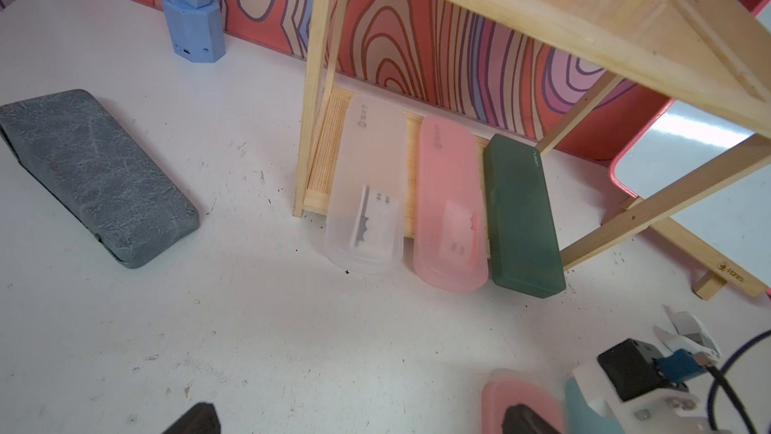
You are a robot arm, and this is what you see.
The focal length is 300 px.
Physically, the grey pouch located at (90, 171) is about 6in in length.
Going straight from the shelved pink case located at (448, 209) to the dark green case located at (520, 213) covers 3in.
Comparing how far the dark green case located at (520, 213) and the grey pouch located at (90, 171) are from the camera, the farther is the dark green case.
